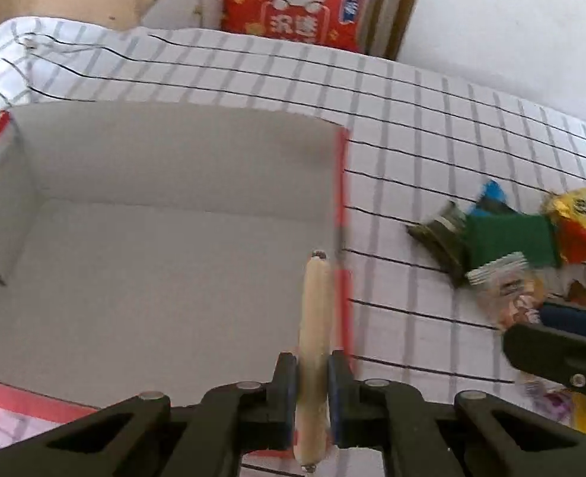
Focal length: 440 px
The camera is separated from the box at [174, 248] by 14.1 in.
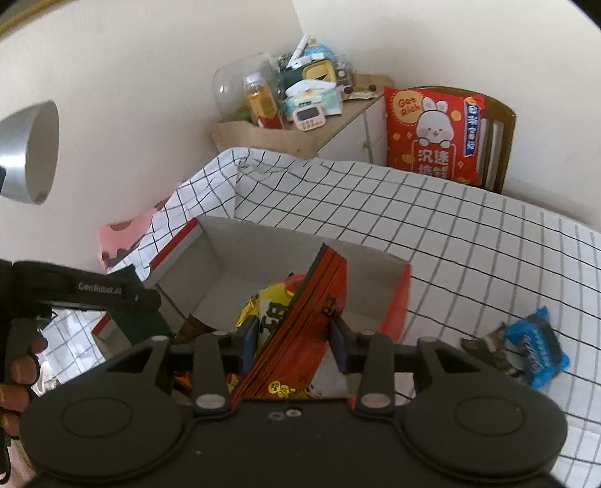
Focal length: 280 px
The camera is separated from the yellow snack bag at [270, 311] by 5.1 in.
